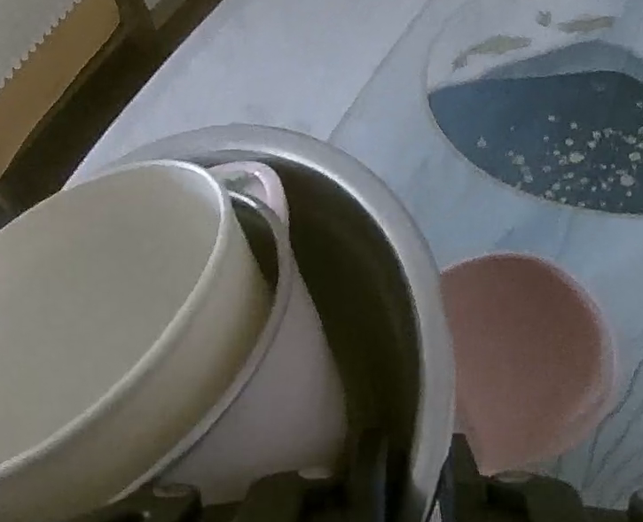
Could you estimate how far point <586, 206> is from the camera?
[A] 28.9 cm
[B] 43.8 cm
A
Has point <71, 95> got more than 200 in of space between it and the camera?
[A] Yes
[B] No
B
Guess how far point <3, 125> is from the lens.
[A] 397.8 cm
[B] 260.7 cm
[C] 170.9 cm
C
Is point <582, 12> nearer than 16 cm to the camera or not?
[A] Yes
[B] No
B
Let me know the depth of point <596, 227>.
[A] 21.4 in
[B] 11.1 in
B
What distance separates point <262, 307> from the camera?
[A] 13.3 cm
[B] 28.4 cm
A
